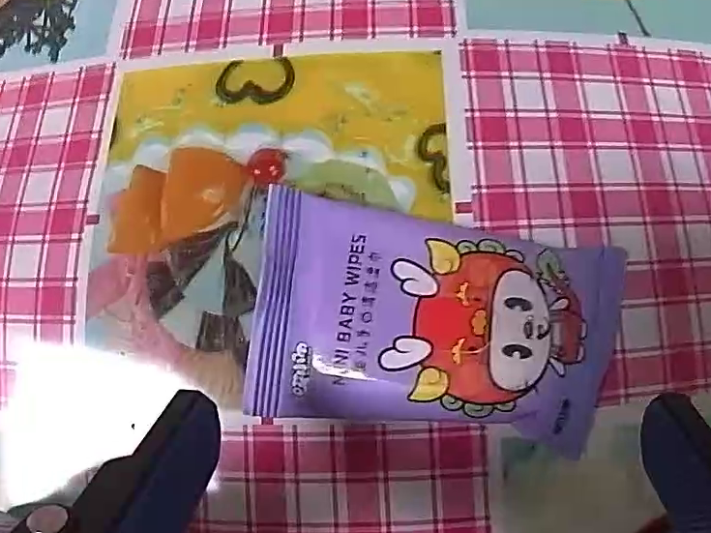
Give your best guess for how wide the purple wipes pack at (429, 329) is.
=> 5.3 cm
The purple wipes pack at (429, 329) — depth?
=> 15.1 cm
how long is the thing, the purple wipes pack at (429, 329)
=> 9.9 cm
